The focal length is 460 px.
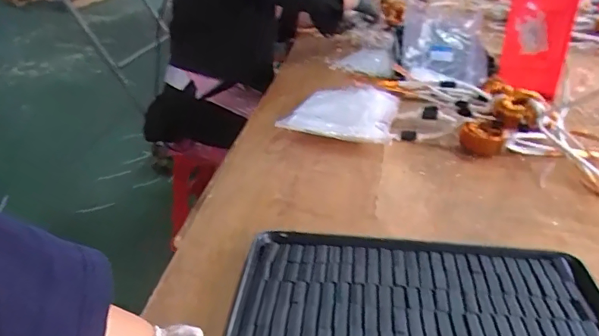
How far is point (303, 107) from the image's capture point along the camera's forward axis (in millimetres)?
943

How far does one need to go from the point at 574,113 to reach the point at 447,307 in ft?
2.359

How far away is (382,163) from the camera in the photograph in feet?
2.650

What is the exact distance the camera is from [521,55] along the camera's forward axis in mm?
1126

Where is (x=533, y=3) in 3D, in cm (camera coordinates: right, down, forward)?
(50.4, -35.5, 96.7)

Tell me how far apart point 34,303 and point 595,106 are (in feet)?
3.529

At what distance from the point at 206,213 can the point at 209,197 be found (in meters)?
0.045

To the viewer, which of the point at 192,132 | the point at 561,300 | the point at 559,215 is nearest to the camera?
the point at 561,300

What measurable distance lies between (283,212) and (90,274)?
0.363 meters

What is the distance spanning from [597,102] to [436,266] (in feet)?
2.334

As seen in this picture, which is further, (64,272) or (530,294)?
(530,294)

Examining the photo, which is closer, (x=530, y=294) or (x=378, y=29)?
(x=530, y=294)

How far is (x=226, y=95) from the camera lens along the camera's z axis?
1408 mm

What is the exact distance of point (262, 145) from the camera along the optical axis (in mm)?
856

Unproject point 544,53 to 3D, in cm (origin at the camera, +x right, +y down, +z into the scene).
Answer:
(58.8, -27.6, 107.3)

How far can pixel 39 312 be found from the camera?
0.263 meters

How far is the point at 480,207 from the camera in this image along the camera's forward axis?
0.664 meters

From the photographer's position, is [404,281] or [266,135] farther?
[266,135]

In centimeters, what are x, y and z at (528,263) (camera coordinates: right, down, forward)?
(27.2, 11.4, 53.1)

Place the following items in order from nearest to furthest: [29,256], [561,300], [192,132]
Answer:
1. [29,256]
2. [561,300]
3. [192,132]

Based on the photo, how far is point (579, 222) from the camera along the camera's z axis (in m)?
0.650

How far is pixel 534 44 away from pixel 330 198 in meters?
0.715

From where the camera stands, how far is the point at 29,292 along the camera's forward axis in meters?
0.260
